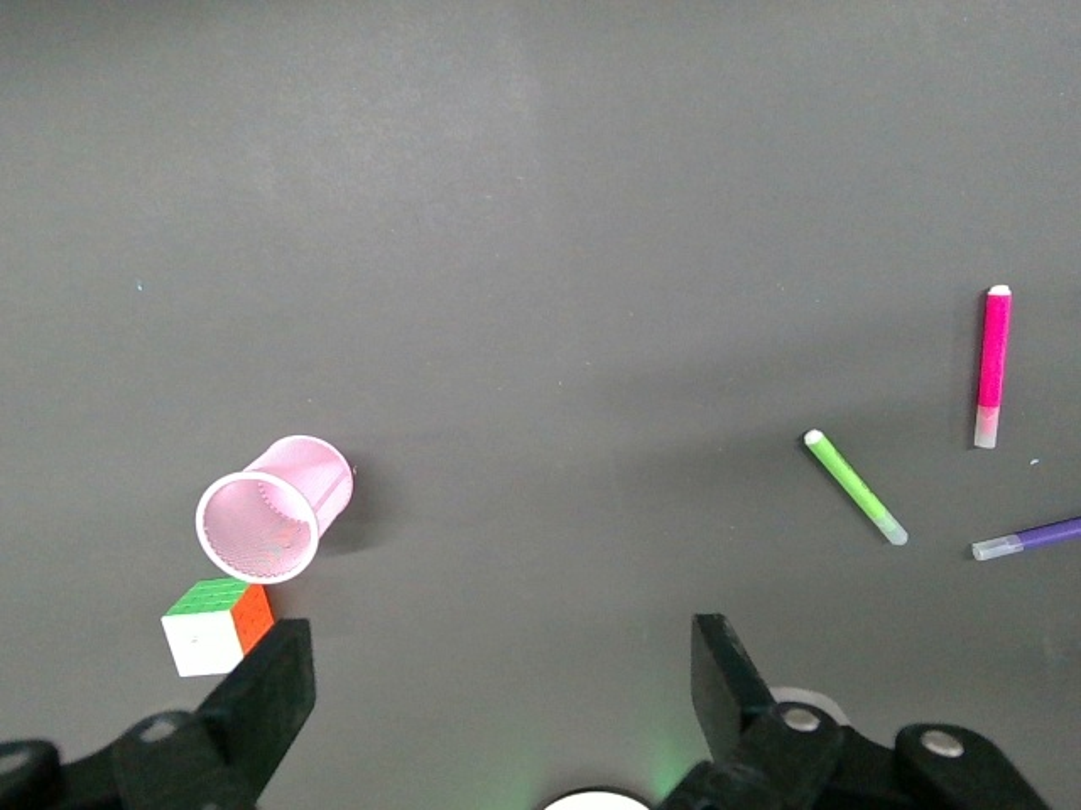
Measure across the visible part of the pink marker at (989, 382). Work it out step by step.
Real size ≈ 13.3 cm
Endpoints: (983, 448), (1000, 285)
Size in the image = √((1000 - 983)² + (448 - 285)²) = 164 px
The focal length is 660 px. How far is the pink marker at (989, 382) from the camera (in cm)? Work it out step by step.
Depth = focal length · real size / size in the image = 660 · 13.3 / 164 = 53.5 cm
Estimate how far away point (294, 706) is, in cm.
14.3
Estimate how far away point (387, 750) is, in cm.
64.7
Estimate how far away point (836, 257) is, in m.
0.501
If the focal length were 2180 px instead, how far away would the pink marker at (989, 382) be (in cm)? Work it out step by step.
Depth = focal length · real size / size in the image = 2180 · 13.3 / 164 = 176.8 cm
